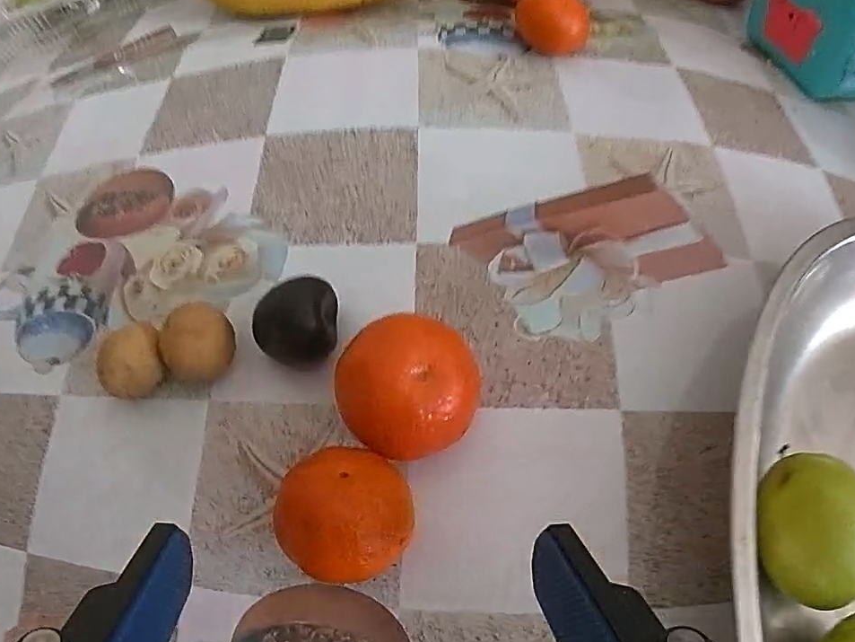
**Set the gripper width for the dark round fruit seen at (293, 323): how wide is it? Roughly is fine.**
about 3 centimetres

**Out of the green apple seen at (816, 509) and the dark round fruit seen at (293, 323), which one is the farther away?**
the dark round fruit

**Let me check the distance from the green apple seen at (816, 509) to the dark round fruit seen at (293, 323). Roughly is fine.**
about 16 centimetres

